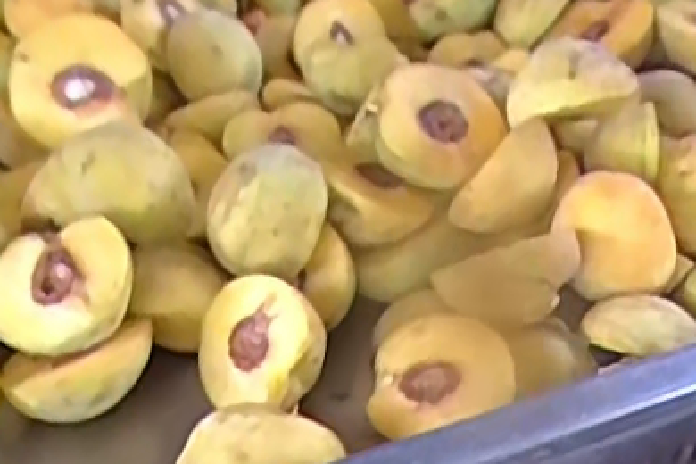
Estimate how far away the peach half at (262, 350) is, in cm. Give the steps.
Edges: (262, 274), (262, 404)
Real size ≈ 5.8 cm
Size in pixels = 404 - 274 = 130 px
Focal length ≈ 1020 px
Distance = focal length × real size / size in pixels = 1020 × 5.8 / 130 = 45.5 cm
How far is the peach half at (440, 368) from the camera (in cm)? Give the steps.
Edges: (374, 378), (516, 378)
Real size ≈ 6.1 cm
Size in pixels = 516 - 374 = 142 px
Distance = focal length × real size / size in pixels = 1020 × 6.1 / 142 = 43.8 cm
